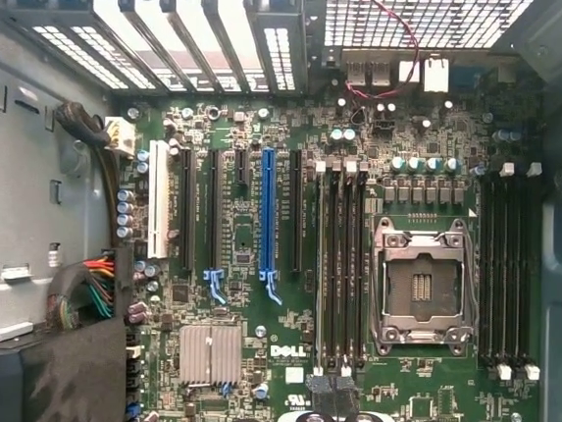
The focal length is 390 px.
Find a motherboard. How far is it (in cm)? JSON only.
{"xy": [312, 239], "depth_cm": 29.5}
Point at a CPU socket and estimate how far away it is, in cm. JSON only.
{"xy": [419, 275], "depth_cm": 29.2}
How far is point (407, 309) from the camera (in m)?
0.291
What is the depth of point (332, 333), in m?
0.291
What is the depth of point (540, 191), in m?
0.294
